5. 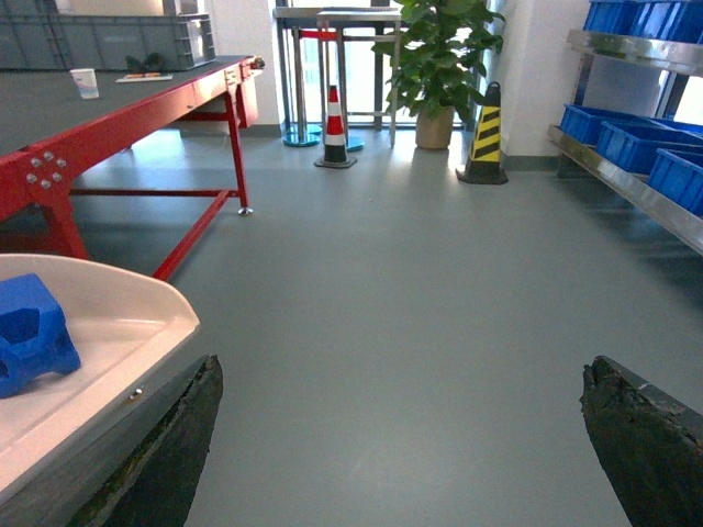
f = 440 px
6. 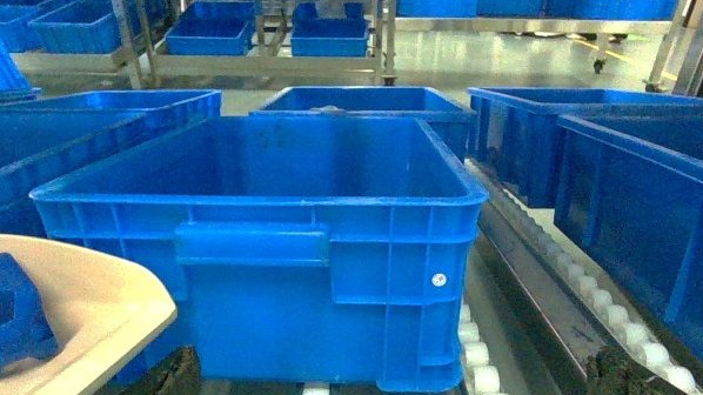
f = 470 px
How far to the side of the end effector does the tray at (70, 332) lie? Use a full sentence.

Taken left-right from the claw, the tray at (70, 332) is located 20.3 cm left.

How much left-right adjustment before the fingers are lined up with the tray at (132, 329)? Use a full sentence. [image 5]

The TCP must translate sideways to align with the tray at (132, 329), by 17.3 cm left.

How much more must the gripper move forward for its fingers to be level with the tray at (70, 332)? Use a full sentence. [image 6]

Measured along the approach axis, the fingertips are short of the tray at (70, 332) by 17.3 cm.

